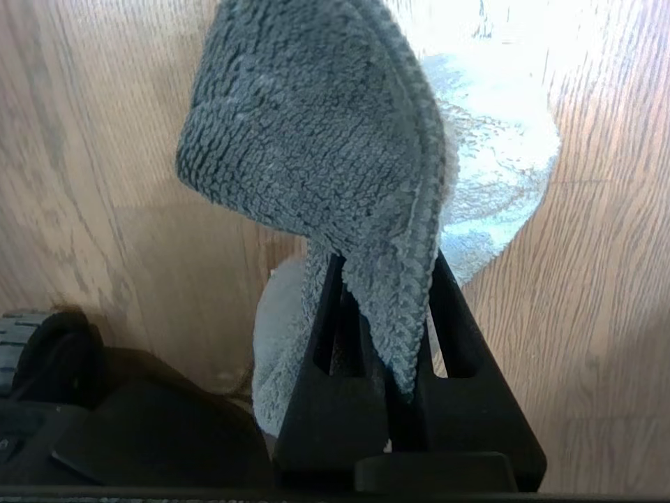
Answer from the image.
Find which of the spot at pixel x=571, y=62 and the spot at pixel x=91, y=202 lies farther from the camera.
Answer: spot at pixel x=91, y=202
How far would I have to move to get from the spot at pixel x=81, y=368 to the spot at pixel x=142, y=337 in a straight line (cm)?
Answer: 6.9
What's the depth of the spot at pixel x=497, y=270 in this frame (cm)?
Answer: 48.6
